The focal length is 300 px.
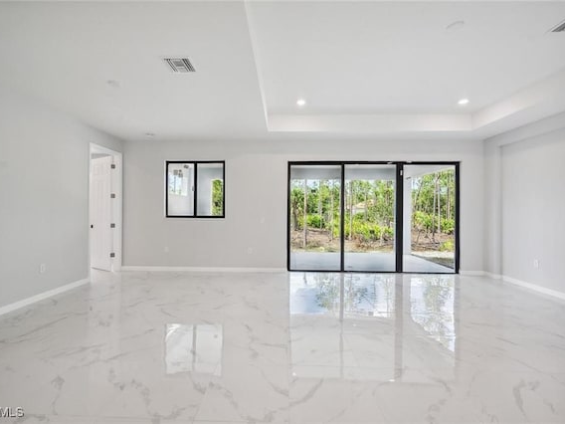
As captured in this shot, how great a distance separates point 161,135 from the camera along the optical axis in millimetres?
5580

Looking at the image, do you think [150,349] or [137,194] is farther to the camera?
[137,194]

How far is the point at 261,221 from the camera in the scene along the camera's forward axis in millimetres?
5942

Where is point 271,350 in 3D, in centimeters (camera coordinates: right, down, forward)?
(-10, 120, 257)

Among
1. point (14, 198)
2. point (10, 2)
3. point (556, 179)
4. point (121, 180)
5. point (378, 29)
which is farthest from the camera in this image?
point (121, 180)

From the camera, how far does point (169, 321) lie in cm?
319

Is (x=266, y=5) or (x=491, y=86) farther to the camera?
(x=491, y=86)

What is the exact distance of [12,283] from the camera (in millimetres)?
3459

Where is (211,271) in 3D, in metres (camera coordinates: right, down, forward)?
(-1.43, 1.19, 5.92)

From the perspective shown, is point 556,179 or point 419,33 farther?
point 556,179

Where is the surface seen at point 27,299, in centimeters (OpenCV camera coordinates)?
(-323, 110, 366)

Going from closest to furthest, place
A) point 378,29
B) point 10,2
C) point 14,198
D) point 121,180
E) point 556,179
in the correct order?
1. point 10,2
2. point 378,29
3. point 14,198
4. point 556,179
5. point 121,180

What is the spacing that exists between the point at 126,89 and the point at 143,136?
7.72 ft

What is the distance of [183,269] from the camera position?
5931 mm

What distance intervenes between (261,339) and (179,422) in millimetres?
1172

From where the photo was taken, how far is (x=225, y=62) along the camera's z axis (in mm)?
2857

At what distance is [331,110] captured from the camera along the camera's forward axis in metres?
5.10

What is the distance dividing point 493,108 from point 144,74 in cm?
500

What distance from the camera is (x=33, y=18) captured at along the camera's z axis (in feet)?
7.17

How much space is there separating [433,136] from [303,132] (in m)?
2.42

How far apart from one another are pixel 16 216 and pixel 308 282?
4.20 meters

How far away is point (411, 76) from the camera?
148 inches

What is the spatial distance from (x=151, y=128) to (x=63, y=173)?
154 centimetres
